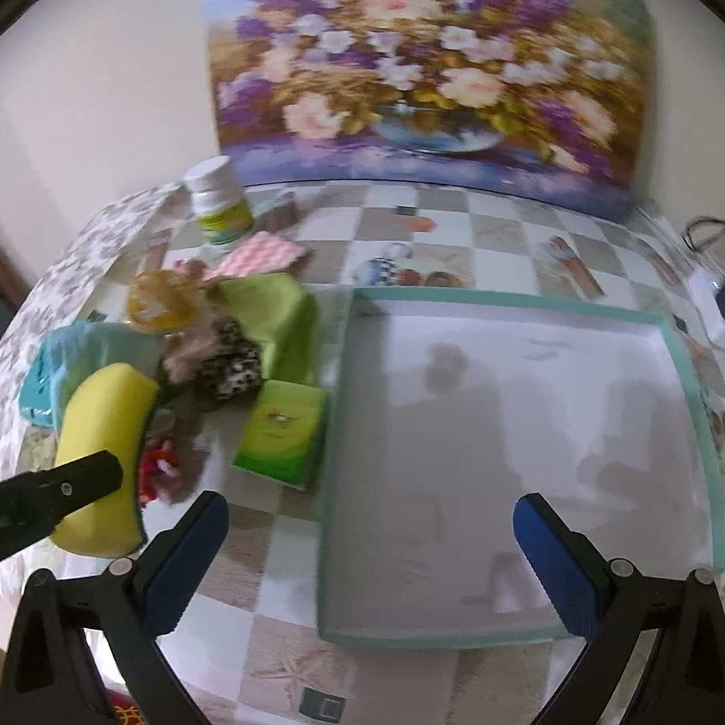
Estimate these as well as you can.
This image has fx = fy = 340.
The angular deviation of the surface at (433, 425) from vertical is 90 degrees.
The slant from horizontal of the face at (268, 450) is 4 degrees.
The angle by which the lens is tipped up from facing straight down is 34 degrees.
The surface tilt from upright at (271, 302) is 84 degrees.
